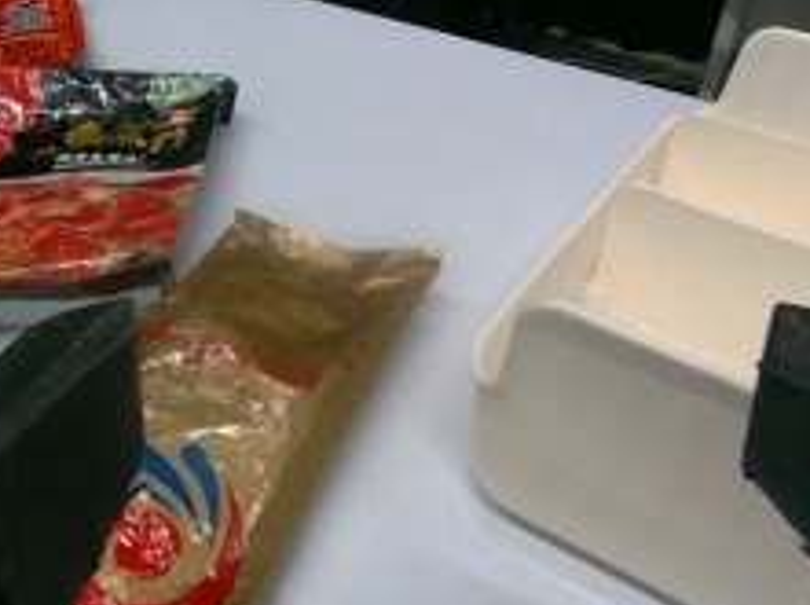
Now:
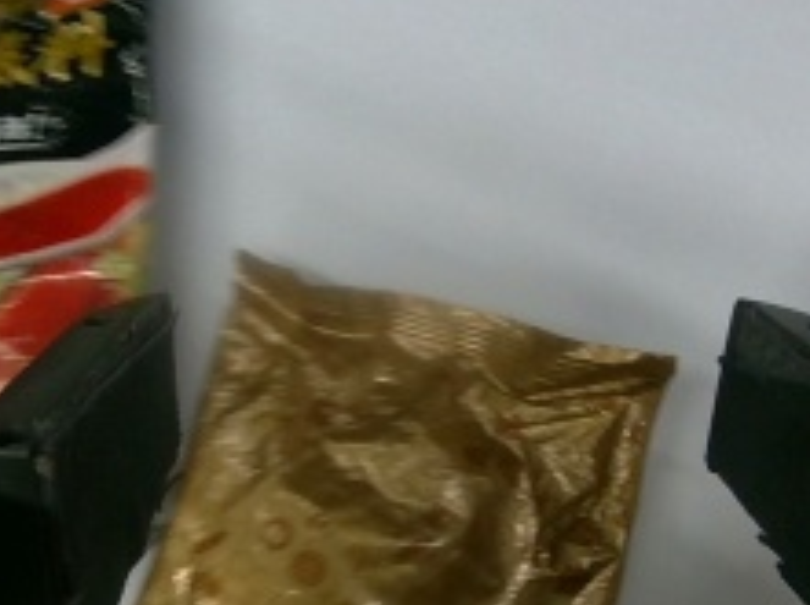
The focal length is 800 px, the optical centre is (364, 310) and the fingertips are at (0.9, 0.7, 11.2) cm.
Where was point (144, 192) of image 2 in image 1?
[195, 183]
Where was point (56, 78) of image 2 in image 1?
[157, 146]
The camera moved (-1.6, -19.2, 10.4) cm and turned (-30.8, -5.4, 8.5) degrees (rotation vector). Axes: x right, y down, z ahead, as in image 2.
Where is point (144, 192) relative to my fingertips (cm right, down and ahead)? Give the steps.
Same point in image 1: (195, 183)
Lens distortion: small
Without the rotation = (195, 183) rotated by (30.8, 5.4, -8.5) degrees = (181, -315)
Disparity in y = -315 - 192 = -507 px
Pixels from centre = -315 - 310 = -625 px
Depth = (focal length · move down - pixels from centre · move ahead) / disparity = (800 · (-19.2) - (-625) · 10.4) / (-507) = (-15360 - (-6500)) / (-507) = -8860 / (-507) = 17.5 cm
Right of the camera = (x - centre x) · depth / focal length = (144 - 364) · 17.5 / 800 = -4.8 cm
Down from the camera = (y - centre y) · depth / focal length = (192 - 310) · 17.5 / 800 = -2.6 cm
Offset = (right, down, depth) - fingertips = (-4.8, -2.6, 17.5) - (0.9, 0.7, 11.2) = (-5.7, -3.3, 6.3) cm
If I closed now, would that point be between the fingertips? no
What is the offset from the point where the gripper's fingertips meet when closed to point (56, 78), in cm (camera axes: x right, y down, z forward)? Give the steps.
Same point in image 1: (157, 146)
Lens distortion: small
Without the rotation = (157, 146) rotated by (30.8, 5.4, -8.5) degrees = (121, -363)
Disparity in y = -363 - 78 = -441 px
Pixels from centre = -363 - 310 = -673 px
Depth = (focal length · move down - pixels from centre · move ahead) / disparity = (800 · (-19.2) - (-673) · 10.4) / (-441) = (-15360 - (-6999.2)) / (-441) = -8360.8 / (-441) = 19.0 cm
Right of the camera = (x - centre x) · depth / focal length = (56 - 364) · 19.0 / 800 = -7.3 cm
Down from the camera = (y - centre y) · depth / focal length = (78 - 310) · 19.0 / 800 = -5.5 cm
Offset = (right, down, depth) - fingertips = (-7.3, -5.5, 19.0) - (0.9, 0.7, 11.2) = (-8.2, -6.2, 7.8) cm
If I closed now, would that point be between the fingertips? no
